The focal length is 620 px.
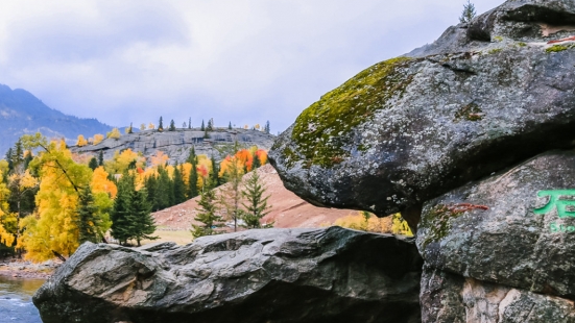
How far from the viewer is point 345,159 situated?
14.0 m

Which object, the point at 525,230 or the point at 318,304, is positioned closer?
the point at 525,230

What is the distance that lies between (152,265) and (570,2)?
13027mm

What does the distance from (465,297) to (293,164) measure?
483cm

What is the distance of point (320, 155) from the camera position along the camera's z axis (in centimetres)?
1435

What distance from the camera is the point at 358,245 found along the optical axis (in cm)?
1951

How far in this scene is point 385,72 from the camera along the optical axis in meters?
14.8

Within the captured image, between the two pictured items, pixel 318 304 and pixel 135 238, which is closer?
pixel 318 304

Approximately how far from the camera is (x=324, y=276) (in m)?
18.9

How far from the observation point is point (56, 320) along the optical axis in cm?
1816

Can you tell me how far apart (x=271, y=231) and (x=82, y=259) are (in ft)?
20.7

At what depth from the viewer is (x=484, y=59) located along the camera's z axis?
13.7 meters

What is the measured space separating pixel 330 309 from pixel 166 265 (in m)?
5.37

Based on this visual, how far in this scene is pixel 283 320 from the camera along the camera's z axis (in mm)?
19260

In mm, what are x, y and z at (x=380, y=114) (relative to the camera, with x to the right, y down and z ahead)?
(2022, -1042, 13987)

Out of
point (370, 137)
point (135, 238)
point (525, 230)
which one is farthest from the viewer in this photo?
point (135, 238)

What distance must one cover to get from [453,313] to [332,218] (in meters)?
66.4

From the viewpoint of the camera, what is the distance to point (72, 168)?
4466 centimetres

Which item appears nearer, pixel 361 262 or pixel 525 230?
pixel 525 230

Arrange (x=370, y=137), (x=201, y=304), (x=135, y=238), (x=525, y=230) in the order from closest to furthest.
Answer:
1. (x=525, y=230)
2. (x=370, y=137)
3. (x=201, y=304)
4. (x=135, y=238)

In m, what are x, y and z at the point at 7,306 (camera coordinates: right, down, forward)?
(-14.68, 7.64, 30.72)

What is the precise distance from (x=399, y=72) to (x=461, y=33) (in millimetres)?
4088

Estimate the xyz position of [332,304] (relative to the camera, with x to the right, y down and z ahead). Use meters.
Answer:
(1.36, 4.46, 19.21)
